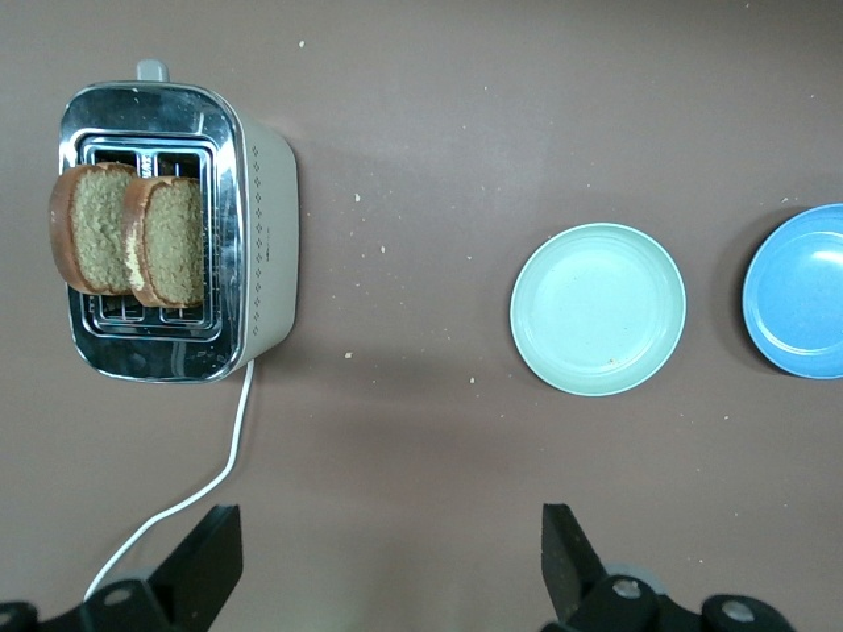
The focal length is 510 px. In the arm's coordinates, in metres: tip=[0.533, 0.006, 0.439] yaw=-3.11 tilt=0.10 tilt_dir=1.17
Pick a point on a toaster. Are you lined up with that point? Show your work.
Toaster: pixel (150, 124)
Going straight down, the gripper lands at: (432, 307)
Gap right in the picture ≈ -0.214 m
Gap up in the picture ≈ 0.178 m
Picture right, in the arm's axes = (cos(yaw), sin(yaw)) = (cos(-3.11), sin(-3.11)) = (-1.000, -0.032)
Picture up, in the arm's axes = (-sin(yaw), cos(yaw)) = (0.032, -1.000)
Move = gap right × picture right + gap up × picture up = -0.214 × (-1.000, -0.032) + 0.178 × (0.032, -1.000) = (0.220, -0.171) m
Target = tip + move = (0.533, 0.006) + (0.220, -0.171) = (0.753, -0.165) m
Length of the move = √(0.220² + (-0.171)²) = 0.279 m
Lined up (within 0.02 m)? 0.279 ≥ 0.02, so no
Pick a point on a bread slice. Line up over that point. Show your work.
Bread slice: pixel (86, 200)
Going straight down, the gripper lands at: (432, 307)
Gap right in the picture ≈ -0.254 m
Gap up in the picture ≈ 0.119 m
Picture right, in the arm's axes = (cos(yaw), sin(yaw)) = (cos(-3.11), sin(-3.11)) = (-1.000, -0.032)
Picture up, in the arm's axes = (-sin(yaw), cos(yaw)) = (0.032, -1.000)
Move = gap right × picture right + gap up × picture up = -0.254 × (-1.000, -0.032) + 0.119 × (0.032, -1.000) = (0.258, -0.111) m
Target = tip + move = (0.533, 0.006) + (0.258, -0.111) = (0.791, -0.105) m
Length of the move = √(0.258² + (-0.111)²) = 0.281 m
Lined up to begin with (within 0.02 m)? 0.281 ≥ 0.02, so no
